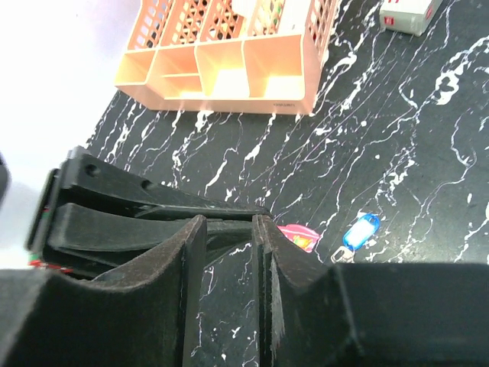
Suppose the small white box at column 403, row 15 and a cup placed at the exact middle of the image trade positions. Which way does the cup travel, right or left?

right

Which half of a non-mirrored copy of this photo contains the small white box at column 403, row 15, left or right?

right

